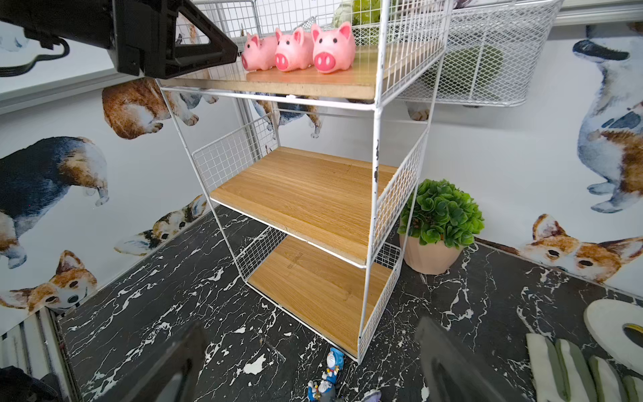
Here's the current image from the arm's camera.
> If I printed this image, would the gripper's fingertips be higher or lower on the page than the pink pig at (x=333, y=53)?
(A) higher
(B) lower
B
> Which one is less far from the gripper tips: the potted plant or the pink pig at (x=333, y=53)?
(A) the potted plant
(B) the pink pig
B
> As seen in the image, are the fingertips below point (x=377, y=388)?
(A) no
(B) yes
A
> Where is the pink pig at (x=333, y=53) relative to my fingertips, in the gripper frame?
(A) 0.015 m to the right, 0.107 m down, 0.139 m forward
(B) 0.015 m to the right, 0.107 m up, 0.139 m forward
B
